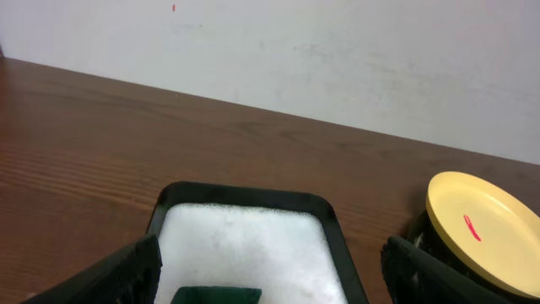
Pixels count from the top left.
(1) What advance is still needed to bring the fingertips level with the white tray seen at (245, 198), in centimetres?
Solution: About 18.8 cm.
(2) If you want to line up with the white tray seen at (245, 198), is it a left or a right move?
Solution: Left.
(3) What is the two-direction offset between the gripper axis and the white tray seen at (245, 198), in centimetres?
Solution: Left 3.0 cm, down 11.4 cm.
